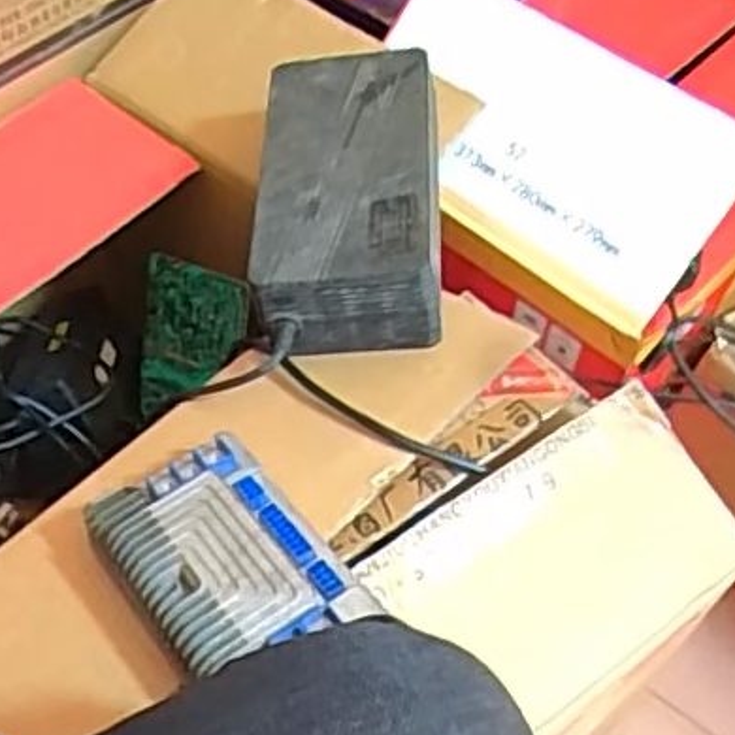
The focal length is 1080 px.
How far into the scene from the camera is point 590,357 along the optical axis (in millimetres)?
737

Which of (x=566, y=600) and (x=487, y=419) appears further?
(x=487, y=419)

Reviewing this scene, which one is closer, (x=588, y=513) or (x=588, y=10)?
(x=588, y=513)

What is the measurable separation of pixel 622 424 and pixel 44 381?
401 millimetres

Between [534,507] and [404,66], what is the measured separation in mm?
287

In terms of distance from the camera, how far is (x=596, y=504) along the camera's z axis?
1.877 feet

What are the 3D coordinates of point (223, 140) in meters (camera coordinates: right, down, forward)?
(-0.103, -0.163, 0.770)

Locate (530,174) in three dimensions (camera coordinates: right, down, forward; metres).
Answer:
(0.109, -0.129, 0.729)

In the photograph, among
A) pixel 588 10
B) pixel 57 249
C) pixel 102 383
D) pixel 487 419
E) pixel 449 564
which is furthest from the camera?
pixel 588 10

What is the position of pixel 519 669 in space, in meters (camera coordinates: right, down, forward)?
(0.073, 0.146, 0.530)

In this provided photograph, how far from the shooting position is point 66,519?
1.862 feet

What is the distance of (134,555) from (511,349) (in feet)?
0.81

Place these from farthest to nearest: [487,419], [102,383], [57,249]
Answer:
[102,383] > [57,249] > [487,419]

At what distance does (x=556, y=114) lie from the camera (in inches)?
28.30

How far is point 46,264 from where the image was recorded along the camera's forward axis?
0.70 metres

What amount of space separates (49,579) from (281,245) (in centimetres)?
21.8

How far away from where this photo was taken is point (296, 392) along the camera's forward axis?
60.6 cm

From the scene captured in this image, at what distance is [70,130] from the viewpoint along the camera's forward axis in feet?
2.59

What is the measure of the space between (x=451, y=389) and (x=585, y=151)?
0.676 ft

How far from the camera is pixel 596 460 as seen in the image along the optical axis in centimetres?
58.2

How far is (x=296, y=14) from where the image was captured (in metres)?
0.80

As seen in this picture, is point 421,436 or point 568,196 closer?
point 421,436

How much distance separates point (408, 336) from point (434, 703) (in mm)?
346
